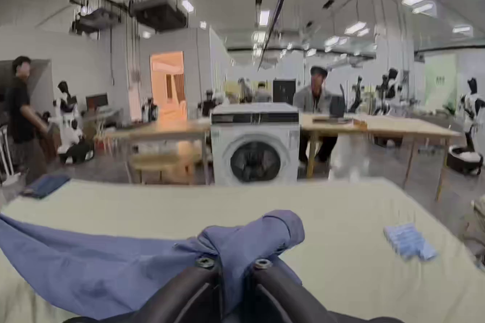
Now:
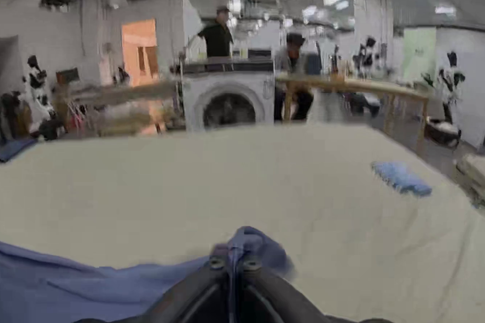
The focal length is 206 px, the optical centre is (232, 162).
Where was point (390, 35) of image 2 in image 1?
[411, 61]
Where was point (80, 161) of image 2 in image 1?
[117, 212]
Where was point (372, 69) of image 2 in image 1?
[395, 101]
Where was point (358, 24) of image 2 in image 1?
[380, 51]
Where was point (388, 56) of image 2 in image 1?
[410, 84]
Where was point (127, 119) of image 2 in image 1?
[156, 157]
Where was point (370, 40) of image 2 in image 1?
[392, 72]
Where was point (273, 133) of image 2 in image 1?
[296, 192]
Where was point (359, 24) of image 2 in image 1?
[381, 51]
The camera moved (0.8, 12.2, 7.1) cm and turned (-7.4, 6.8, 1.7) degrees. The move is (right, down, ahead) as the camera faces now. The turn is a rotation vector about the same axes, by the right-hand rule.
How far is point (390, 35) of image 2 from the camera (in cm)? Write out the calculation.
In image 1: (411, 61)
Lens distortion: too large to triangulate
Depth ≈ 420.8 cm
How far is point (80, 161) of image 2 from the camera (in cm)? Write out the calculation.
In image 1: (117, 212)
Lens distortion: too large to triangulate
Depth ≈ 59.6 cm
